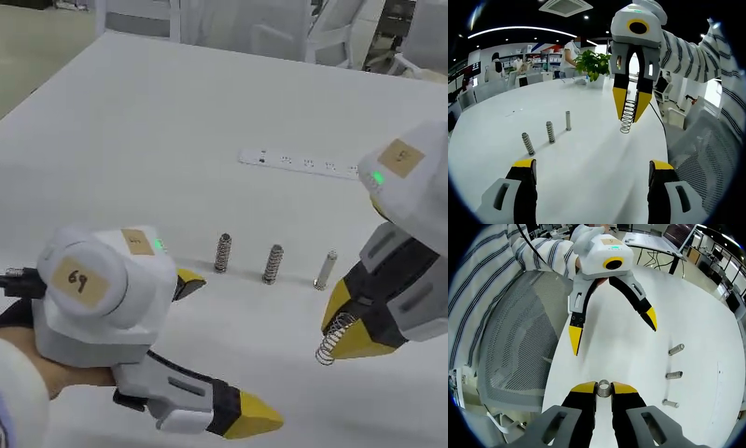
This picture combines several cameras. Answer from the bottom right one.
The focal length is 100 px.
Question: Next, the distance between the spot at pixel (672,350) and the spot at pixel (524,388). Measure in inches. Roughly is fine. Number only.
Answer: 15

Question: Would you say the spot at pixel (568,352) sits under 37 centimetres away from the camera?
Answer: Yes

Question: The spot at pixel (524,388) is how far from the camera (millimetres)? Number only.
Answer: 192

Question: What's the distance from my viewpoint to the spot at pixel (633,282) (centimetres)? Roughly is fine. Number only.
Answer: 16

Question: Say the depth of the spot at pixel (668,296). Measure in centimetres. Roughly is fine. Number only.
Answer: 30

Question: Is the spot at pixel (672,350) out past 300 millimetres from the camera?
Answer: No

